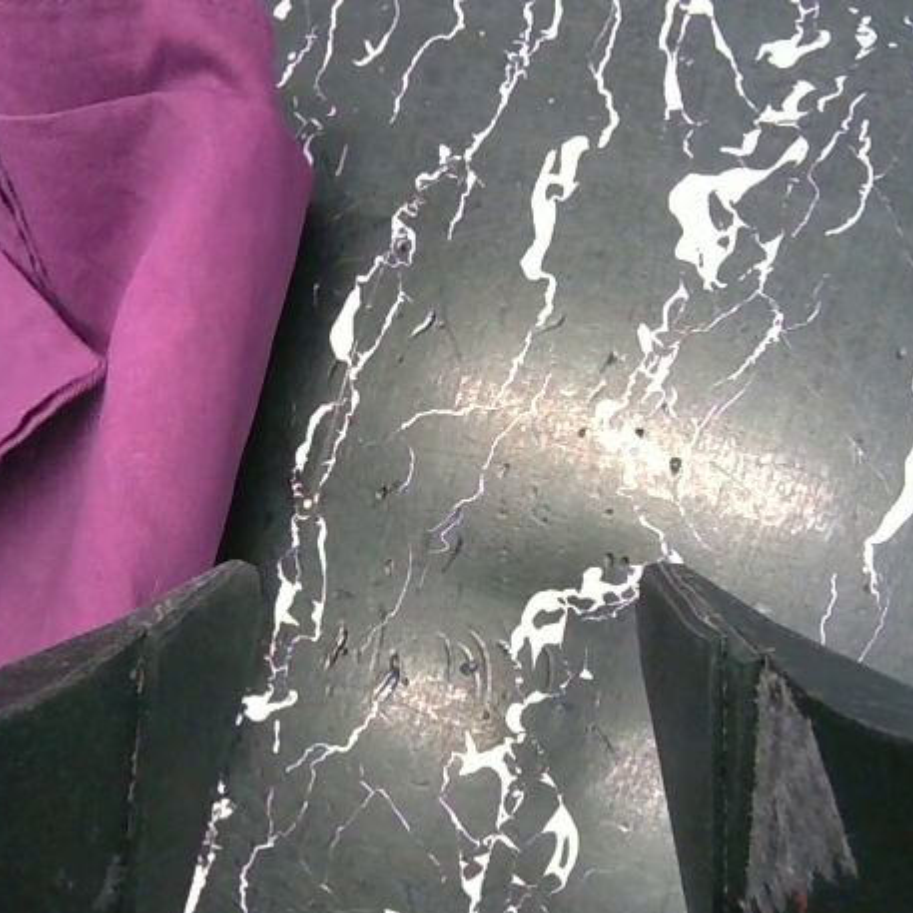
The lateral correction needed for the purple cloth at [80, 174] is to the left.
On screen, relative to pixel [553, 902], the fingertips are higher.
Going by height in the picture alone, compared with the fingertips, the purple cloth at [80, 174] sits higher.
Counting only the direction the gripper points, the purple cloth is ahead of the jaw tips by 0.128 meters.
